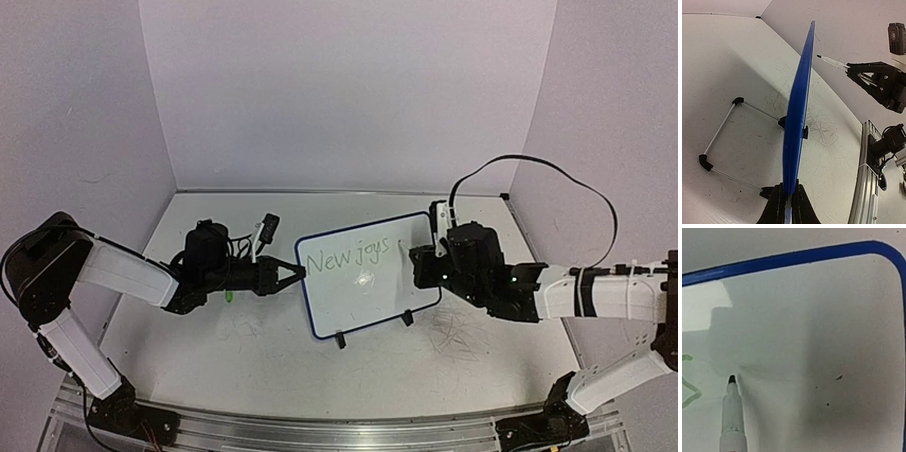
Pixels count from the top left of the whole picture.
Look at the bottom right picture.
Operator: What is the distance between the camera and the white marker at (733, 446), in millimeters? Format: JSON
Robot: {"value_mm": 98}
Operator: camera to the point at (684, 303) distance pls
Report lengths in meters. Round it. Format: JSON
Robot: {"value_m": 0.13}
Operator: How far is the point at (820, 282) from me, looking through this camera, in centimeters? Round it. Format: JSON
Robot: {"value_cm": 13}
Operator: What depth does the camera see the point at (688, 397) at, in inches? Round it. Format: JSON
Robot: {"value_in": 6}
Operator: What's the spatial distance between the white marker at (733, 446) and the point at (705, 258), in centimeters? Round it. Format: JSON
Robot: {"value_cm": 40}
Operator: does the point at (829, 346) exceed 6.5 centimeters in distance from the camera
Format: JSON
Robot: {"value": true}
